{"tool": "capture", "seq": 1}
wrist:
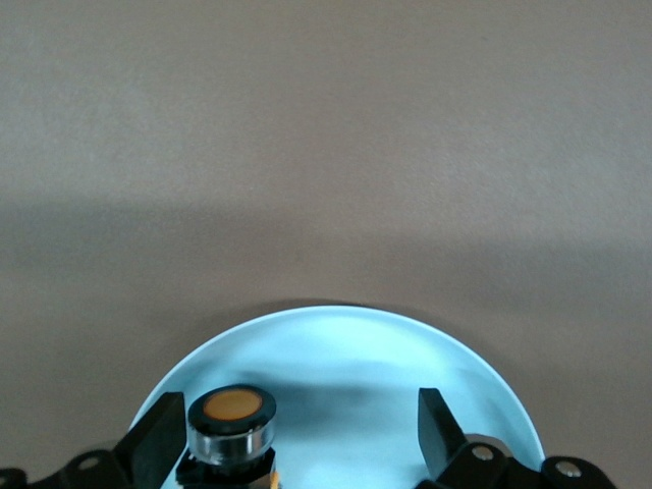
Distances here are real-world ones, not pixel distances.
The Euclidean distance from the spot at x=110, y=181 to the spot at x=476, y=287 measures 16.5 centimetres.
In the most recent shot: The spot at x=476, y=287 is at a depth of 17.3 centimetres.
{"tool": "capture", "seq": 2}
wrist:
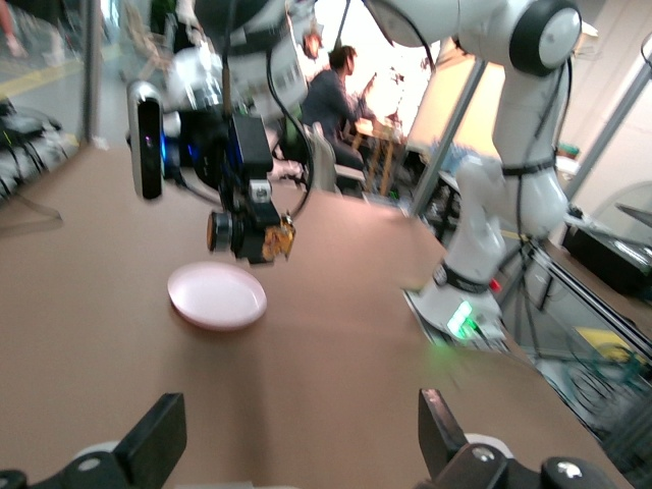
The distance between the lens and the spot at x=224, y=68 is 42.4 centimetres.
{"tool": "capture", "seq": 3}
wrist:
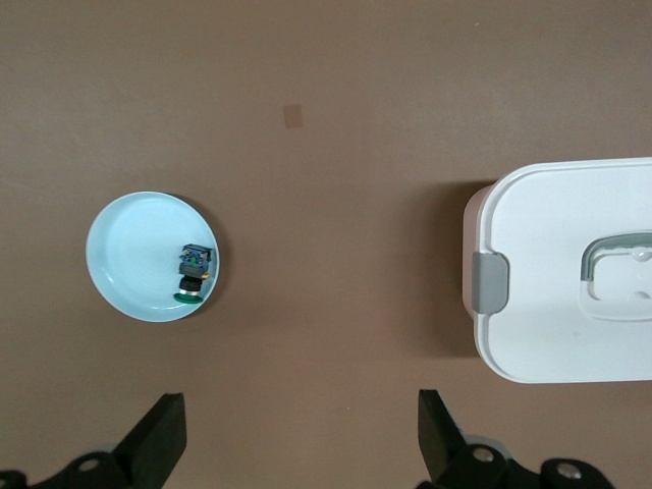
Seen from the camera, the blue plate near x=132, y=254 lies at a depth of 55.9 centimetres.
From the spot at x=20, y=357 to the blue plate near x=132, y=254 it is 24.7 centimetres.
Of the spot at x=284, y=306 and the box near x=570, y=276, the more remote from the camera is the spot at x=284, y=306.
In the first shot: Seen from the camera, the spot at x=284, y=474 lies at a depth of 18.0 centimetres.
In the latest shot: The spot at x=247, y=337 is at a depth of 58.1 centimetres.
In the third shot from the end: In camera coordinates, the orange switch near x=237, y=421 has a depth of 15.0 centimetres.
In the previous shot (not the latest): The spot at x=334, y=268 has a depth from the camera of 105.1 centimetres.
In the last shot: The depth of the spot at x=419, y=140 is 52.8 centimetres.
